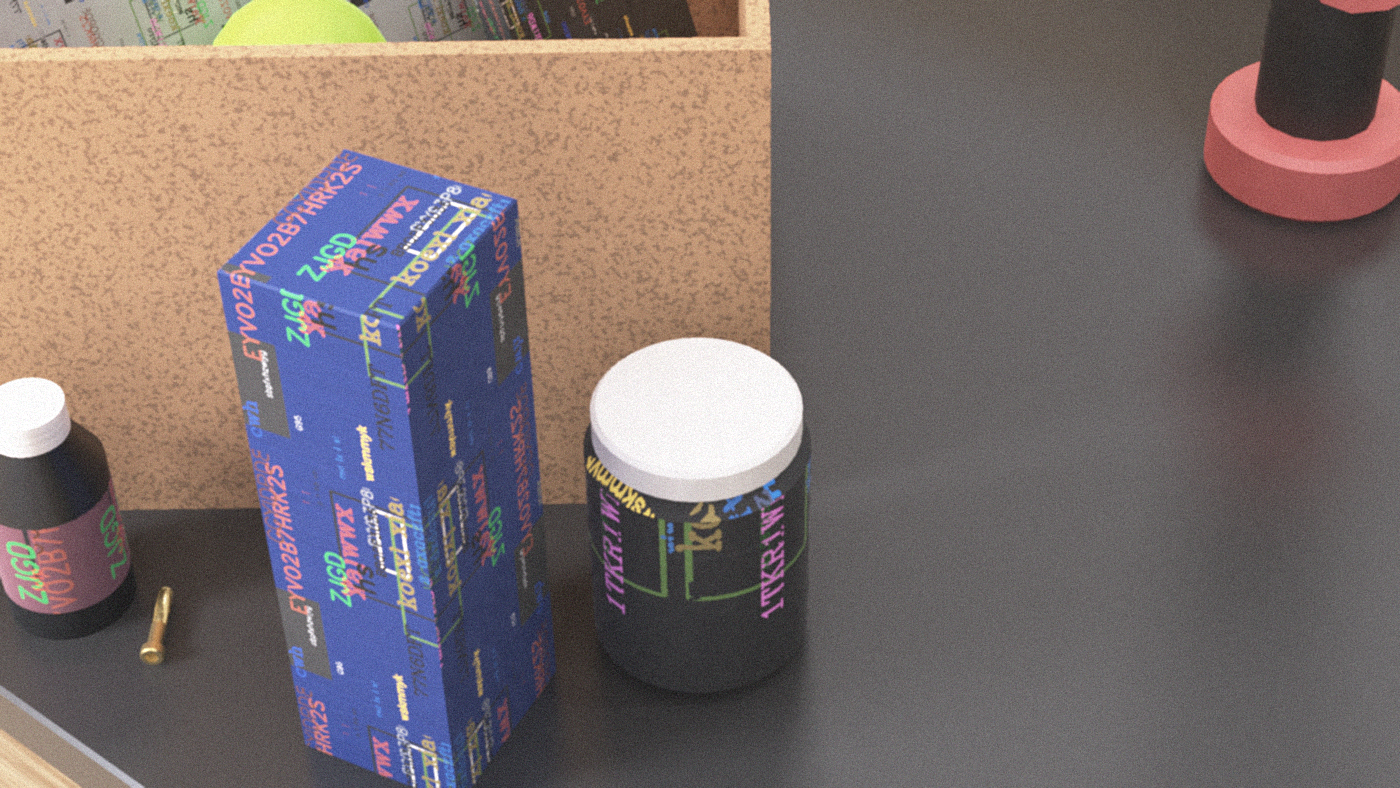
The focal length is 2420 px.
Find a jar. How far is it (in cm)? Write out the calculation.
Position in the image: (698, 514)
Opposite edges: (697, 338), (697, 692)
Apparent size = 692 - 338 = 354 px
True size ≈ 13.3 cm
Depth = focal length * true size / apparent size = 2420 * 13.3 / 354 = 90.9 cm
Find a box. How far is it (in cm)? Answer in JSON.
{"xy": [397, 464], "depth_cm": 77.5}
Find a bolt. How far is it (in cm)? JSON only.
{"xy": [158, 629], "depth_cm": 94.1}
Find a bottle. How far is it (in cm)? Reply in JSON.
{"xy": [58, 519], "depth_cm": 90.8}
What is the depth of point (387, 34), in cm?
102.8
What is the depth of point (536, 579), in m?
0.887
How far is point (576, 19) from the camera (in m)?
1.017
